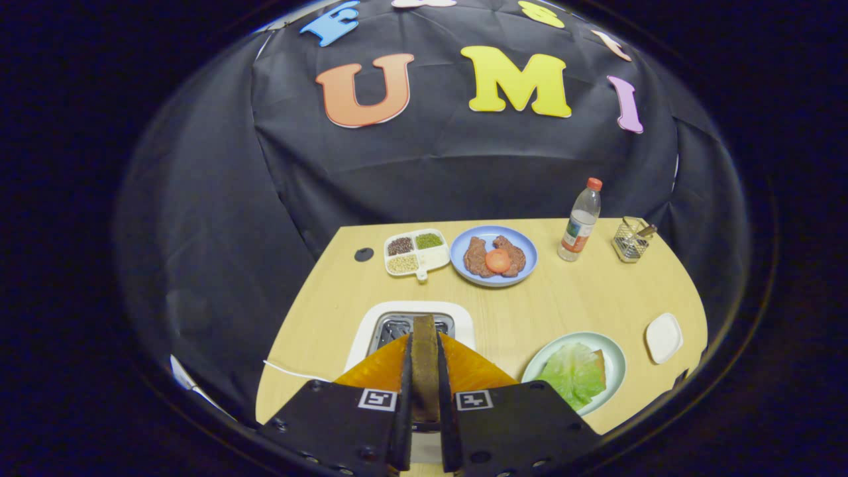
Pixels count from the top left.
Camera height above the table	35.4 cm.
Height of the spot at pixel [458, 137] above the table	29.7 cm.
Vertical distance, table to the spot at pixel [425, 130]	32.9 cm.
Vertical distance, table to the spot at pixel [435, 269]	0.0 cm.
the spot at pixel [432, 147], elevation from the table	26.4 cm.
